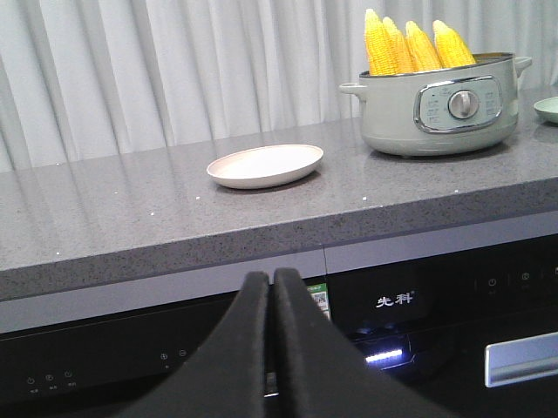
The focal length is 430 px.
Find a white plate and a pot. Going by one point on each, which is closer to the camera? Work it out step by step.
White plate: at (275, 165), depth ≈ 77.0 cm
Pot: at (459, 109), depth ≈ 61.6 cm
Compare the depths: 61.6 < 77.0
Closer to the camera: pot
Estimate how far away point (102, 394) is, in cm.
59.8
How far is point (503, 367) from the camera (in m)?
0.649
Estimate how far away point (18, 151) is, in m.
1.139
